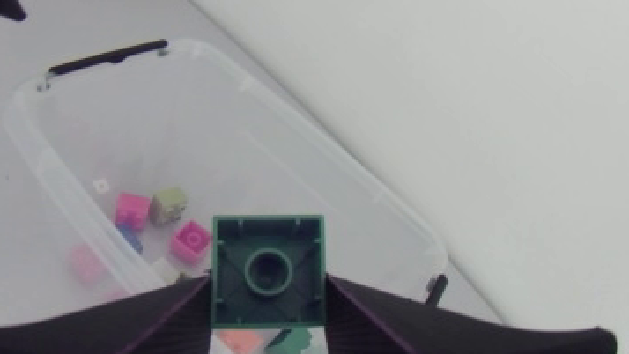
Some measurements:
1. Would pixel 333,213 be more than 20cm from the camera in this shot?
yes
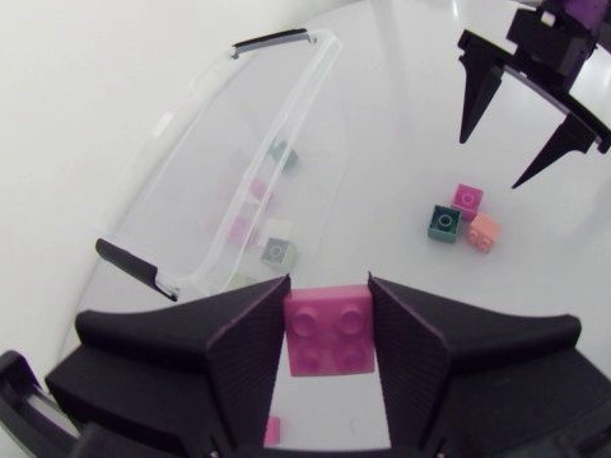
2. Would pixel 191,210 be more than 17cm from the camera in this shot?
yes
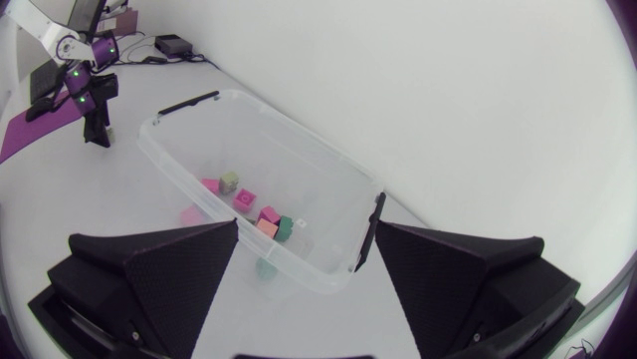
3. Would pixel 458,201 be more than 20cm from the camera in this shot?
yes
